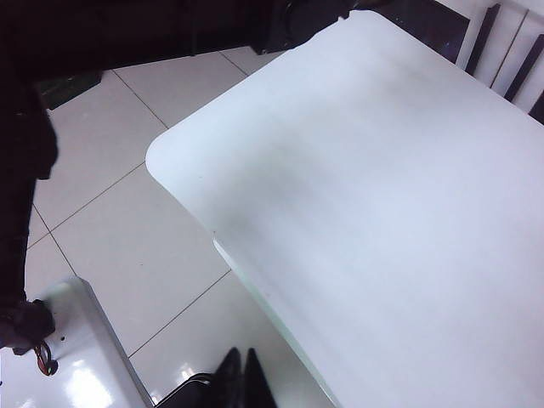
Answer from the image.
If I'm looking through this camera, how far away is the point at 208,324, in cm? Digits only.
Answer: 126.4
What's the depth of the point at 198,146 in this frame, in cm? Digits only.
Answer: 60.1
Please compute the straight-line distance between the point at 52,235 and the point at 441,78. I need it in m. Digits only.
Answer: 1.483
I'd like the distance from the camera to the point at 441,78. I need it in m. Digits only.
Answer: 0.594
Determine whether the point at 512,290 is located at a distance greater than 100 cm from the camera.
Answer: Nope
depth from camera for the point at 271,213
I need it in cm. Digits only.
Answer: 53.3
